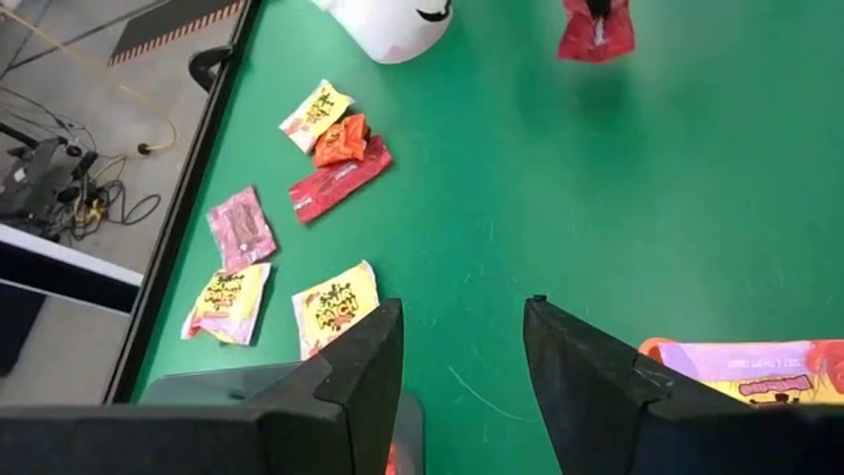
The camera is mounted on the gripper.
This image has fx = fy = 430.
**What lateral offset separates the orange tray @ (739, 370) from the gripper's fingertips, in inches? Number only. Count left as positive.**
-5.1

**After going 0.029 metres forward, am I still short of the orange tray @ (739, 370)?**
Yes

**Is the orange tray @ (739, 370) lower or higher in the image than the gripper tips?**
Lower

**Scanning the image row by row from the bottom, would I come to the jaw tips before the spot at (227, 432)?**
No

